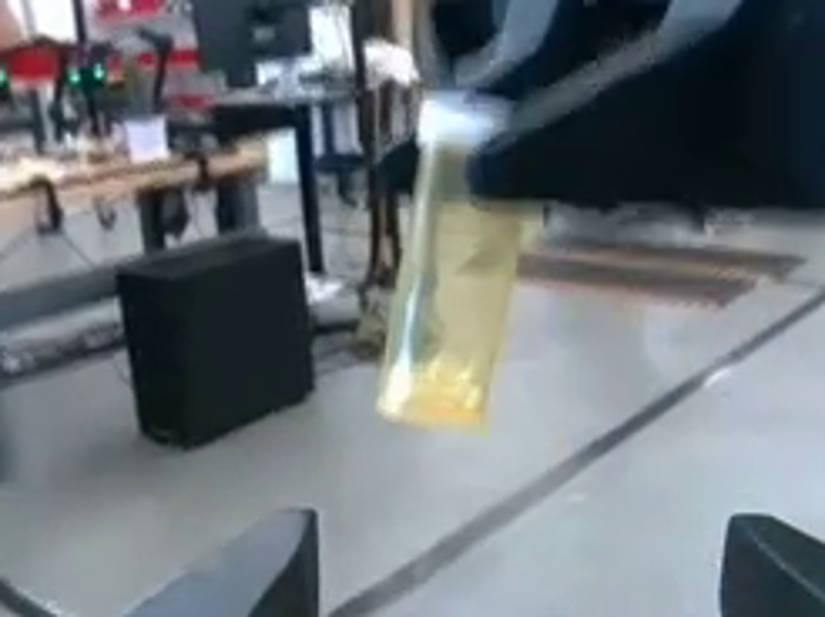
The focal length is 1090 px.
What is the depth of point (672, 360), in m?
3.998
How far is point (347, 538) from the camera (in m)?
2.799
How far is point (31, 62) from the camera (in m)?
3.747
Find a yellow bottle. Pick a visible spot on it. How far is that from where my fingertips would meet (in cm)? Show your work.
Where the fingertips would meet: at (543, 567), depth ≈ 11.0 cm
Yellow bottle: at (447, 330), depth ≈ 19.9 cm
Forward = object depth − fingertip depth = 19.9 − 11.0 = 8.9 cm
Right of the fingertips ≈ -0.9 cm
Down from the fingertips ≈ -2.8 cm
Total distance = √(forward² + right² + down²) = √(8.9² + (-0.9)² + (-2.8)²) = 9.4 cm
